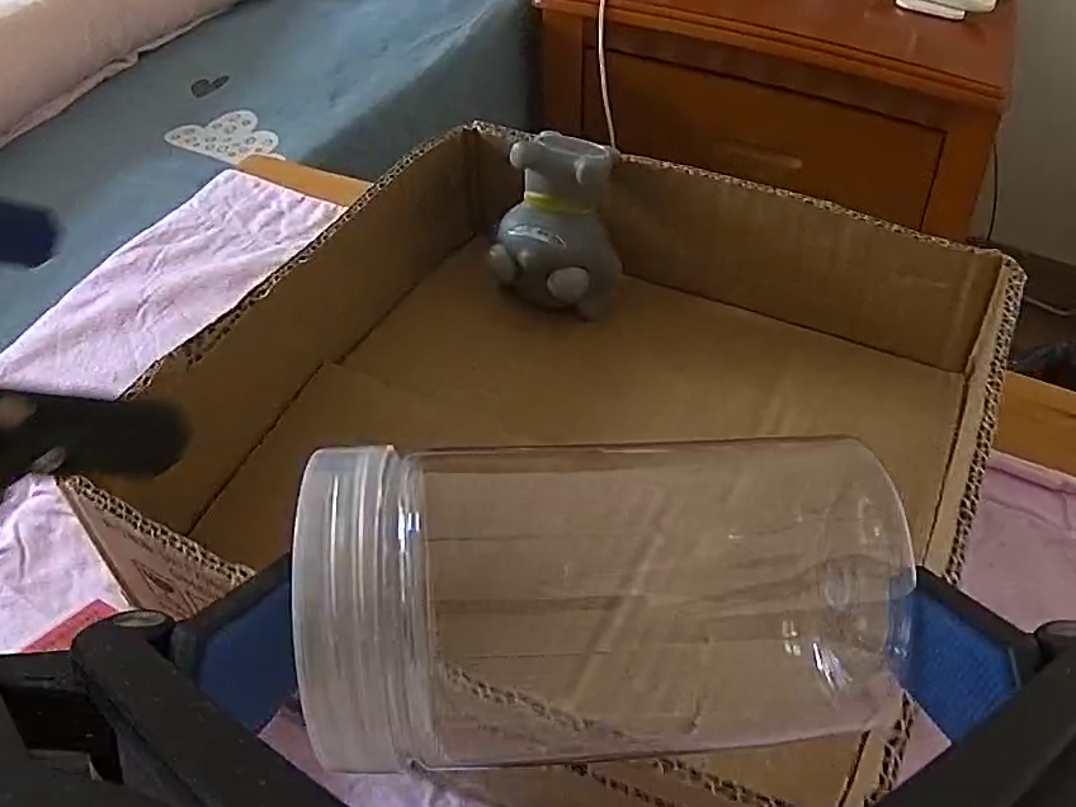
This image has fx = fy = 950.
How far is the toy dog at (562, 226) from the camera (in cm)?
39.9
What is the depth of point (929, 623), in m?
0.114
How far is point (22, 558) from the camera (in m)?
0.316
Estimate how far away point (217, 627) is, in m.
0.103
